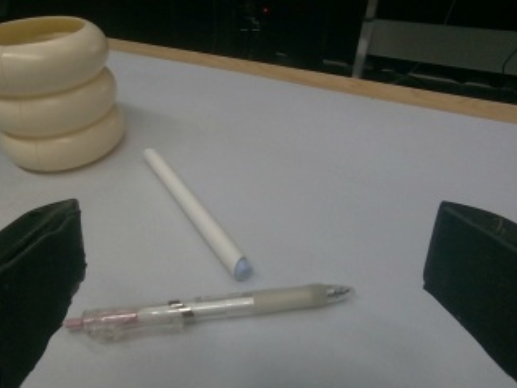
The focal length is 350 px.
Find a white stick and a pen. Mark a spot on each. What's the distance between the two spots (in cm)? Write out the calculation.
White stick: pixel (231, 256), depth ≈ 19.9 cm
Pen: pixel (110, 325), depth ≈ 17.3 cm
Gap in the image plane ≈ 6.8 cm
Depth gap = 19.9 − 17.3 = 2.6 cm
Distance = √(gap in the image plane² + depth gap²) = √(6.8² + 2.6²) = 7.3 cm
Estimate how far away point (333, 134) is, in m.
0.317
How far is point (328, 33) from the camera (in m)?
1.638
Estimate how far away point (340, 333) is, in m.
0.173
